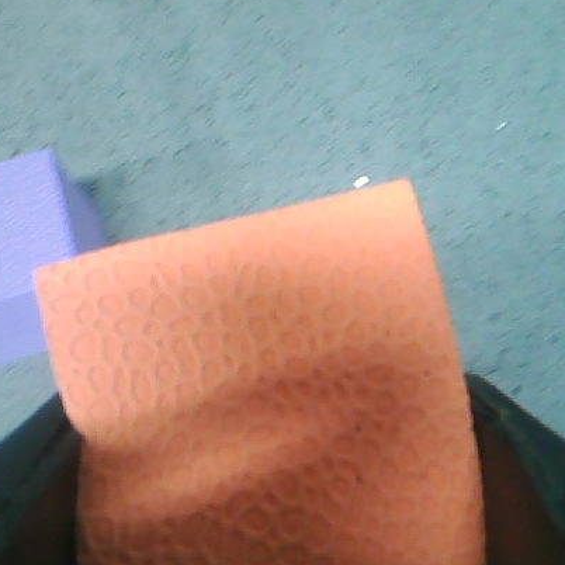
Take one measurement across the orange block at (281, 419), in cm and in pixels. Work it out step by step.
Physical size ≈ 5.4 cm
Edge pixels: (83, 459), (463, 383)
Size in the image = √((463 - 83)² + (459 - 383)²) = 388 px
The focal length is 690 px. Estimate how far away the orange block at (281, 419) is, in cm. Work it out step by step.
Depth = focal length × physical size / size in the image = 690 × 5.4 / 388 = 9.6 cm
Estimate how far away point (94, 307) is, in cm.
9.7
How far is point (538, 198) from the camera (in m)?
0.309
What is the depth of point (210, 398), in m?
0.096
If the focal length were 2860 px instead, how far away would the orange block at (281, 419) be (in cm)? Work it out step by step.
Depth = focal length × physical size / size in the image = 2860 × 5.4 / 388 = 39.8 cm
